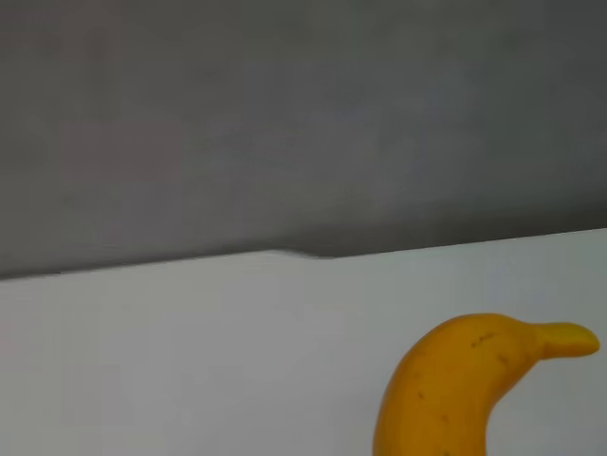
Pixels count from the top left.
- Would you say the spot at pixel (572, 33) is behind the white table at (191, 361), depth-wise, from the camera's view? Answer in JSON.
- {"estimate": true}
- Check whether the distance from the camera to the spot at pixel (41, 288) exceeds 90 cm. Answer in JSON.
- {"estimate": false}
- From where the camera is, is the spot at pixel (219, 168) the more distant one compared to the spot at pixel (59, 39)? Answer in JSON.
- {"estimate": true}
